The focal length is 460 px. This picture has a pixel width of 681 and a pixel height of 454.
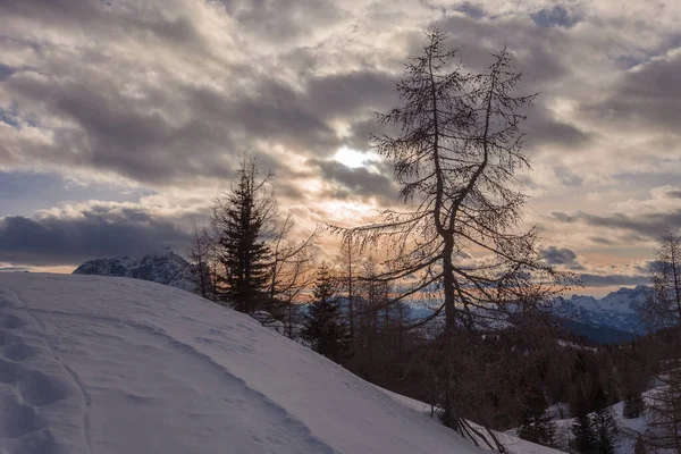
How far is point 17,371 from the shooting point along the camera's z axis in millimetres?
4961

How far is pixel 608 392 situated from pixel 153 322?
5095 centimetres

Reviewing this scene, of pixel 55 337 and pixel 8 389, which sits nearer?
pixel 8 389

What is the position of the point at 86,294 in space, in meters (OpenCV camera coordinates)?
(-5.13, 1.37, 9.27)

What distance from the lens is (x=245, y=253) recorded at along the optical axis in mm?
24141

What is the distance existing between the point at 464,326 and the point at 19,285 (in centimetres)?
912

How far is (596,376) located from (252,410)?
55928 mm

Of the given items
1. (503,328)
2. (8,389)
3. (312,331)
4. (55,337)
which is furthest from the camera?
(312,331)

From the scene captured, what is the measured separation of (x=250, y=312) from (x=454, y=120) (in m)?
15.0

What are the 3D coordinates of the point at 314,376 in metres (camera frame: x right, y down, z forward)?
(-0.47, 2.73, 8.38)

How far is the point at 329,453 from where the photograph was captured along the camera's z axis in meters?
4.86

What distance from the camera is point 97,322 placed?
7.22 meters

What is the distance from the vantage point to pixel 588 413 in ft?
173

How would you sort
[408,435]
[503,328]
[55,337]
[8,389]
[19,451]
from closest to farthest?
[19,451] < [8,389] < [55,337] < [408,435] < [503,328]

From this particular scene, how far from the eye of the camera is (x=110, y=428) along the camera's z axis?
4230 mm

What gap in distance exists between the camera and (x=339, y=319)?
1030cm

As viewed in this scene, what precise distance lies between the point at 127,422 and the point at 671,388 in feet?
61.0

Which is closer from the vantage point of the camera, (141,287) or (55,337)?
(55,337)

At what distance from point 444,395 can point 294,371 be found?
3525 millimetres

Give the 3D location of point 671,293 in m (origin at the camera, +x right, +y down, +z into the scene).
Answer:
(12.35, 2.48, 17.09)

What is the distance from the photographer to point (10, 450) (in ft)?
12.0

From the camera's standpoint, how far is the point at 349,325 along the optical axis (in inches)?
499
